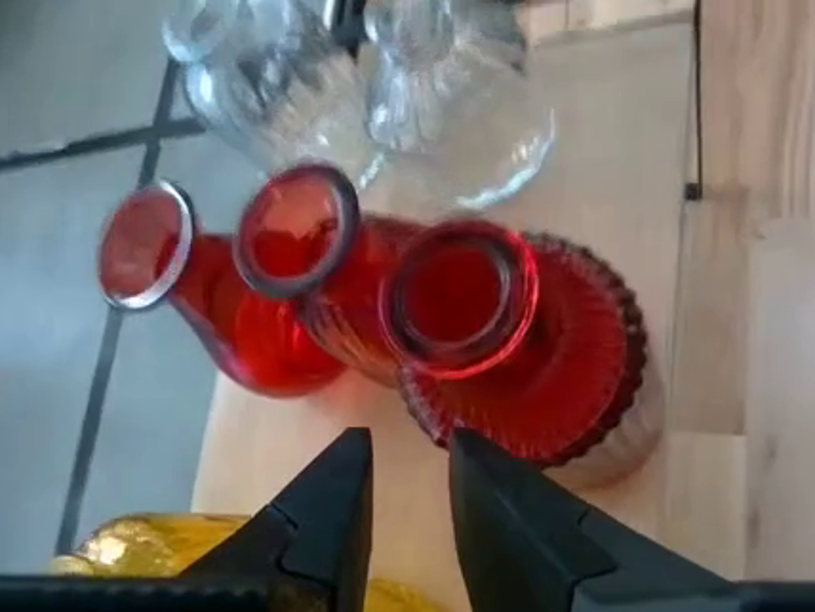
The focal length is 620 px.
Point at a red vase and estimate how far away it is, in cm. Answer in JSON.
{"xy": [164, 260], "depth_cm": 19.1}
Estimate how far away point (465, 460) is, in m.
0.09
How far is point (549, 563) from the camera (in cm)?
6.3
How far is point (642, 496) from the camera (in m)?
0.20
